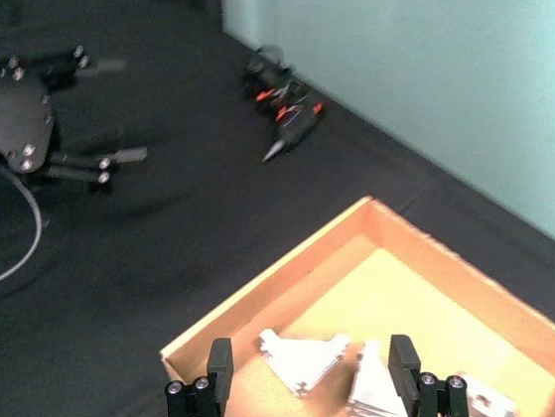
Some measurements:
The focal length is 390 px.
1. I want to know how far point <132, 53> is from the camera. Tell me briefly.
The camera is 53.4 centimetres from point <132, 53>.
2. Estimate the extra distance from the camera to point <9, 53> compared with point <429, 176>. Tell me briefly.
Point <9, 53> is farther by 9.6 centimetres.
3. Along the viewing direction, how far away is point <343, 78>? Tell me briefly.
It's roughly 84.3 centimetres from the lens.
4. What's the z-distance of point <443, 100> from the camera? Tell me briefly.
68.1 centimetres, roughly.
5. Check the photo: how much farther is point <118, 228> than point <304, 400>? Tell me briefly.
Depth difference is 8.5 centimetres.
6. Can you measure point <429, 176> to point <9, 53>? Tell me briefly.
About 54.3 centimetres.
